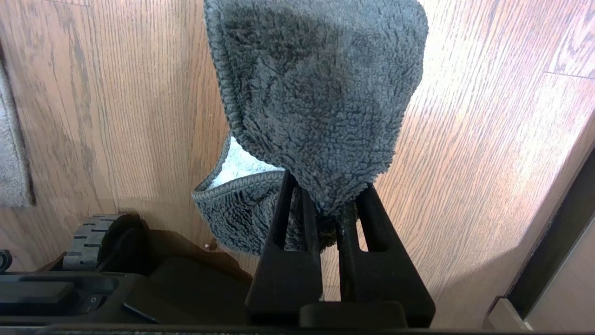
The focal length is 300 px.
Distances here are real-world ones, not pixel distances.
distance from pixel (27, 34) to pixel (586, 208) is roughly thirty-four inches
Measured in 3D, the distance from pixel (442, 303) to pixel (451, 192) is ten inches.
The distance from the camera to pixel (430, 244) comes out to twenty-one inches.
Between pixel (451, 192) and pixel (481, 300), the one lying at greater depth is pixel (481, 300).
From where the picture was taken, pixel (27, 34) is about seventeen inches away.
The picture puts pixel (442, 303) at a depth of twenty-four inches.
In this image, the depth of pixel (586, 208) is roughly eighteen inches.
